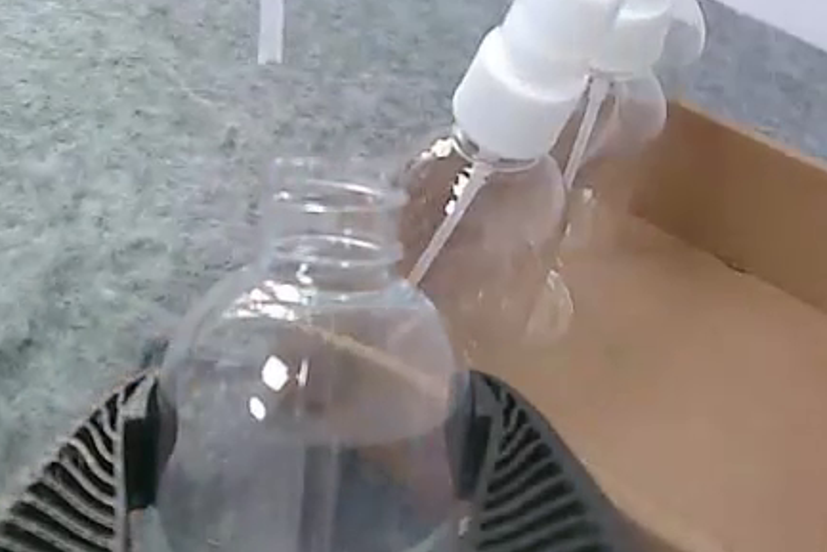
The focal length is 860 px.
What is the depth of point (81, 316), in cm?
26.1
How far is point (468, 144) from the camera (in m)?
0.179
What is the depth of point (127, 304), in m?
0.265
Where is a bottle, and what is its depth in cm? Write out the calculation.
Position in the image: (298, 537)
Opposite edges: (173, 412), (458, 429)
Apparent span = sqrt((458 - 173)^2 + (429 - 412)^2) = 286 px
Physical span ≈ 3.8 cm
Distance = focal length * physical span / apparent span = 860 * 3.8 / 286 = 11.4 cm
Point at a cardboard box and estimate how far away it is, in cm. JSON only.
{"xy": [740, 381], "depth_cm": 27.2}
